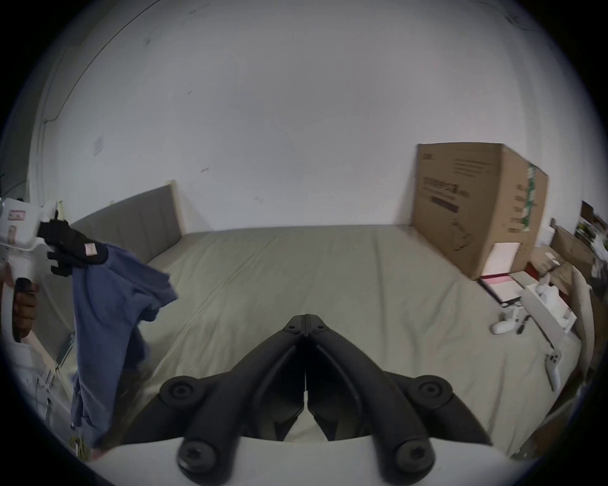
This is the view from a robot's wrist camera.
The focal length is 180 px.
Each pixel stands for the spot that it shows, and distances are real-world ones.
The straight-line distance between the spot at [187, 325] and the spot at [217, 299] is 12.5cm.
Subtracting the depth of the spot at [187, 325] from that of the spot at [217, 299] gives 10.0cm.
The z-distance from the camera to the spot at [455, 275] is 50.0cm.
The distance from the camera to the spot at [398, 265] is 60.4cm.
The spot at [223, 101] is at a depth of 74.6cm.
The spot at [223, 101] and the spot at [378, 145] sit about 91.5cm from each other.
In this image, the depth of the spot at [177, 284] is roughly 55.0cm.
